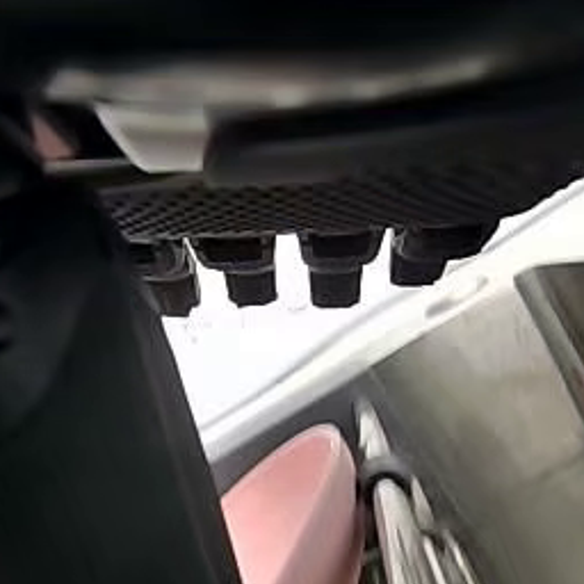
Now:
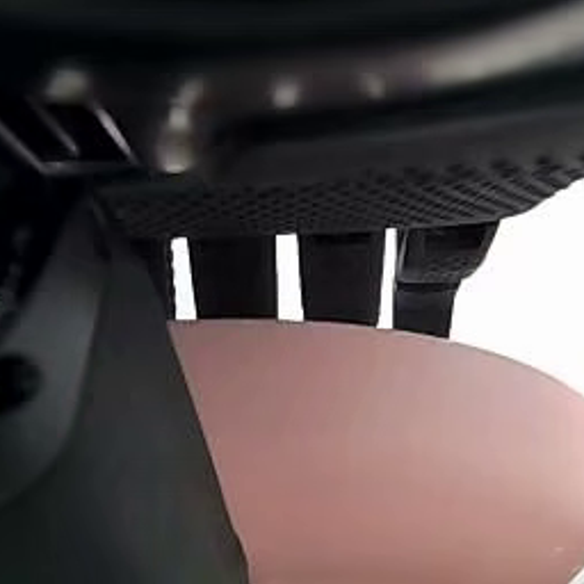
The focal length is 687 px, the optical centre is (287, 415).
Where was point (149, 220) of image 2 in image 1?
on the gripper
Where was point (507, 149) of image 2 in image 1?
on the gripper
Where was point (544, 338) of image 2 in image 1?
out of view
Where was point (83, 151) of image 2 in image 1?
on the gripper
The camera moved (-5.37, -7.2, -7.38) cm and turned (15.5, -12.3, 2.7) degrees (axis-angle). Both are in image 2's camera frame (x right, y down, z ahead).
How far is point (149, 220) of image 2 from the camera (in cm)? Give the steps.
Same point in image 1: it moves with the camera, so can't triangulate
Depth ≈ 7.2 cm
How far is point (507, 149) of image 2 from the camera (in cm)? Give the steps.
Same point in image 1: it moves with the camera, so can't triangulate
Depth ≈ 6.0 cm
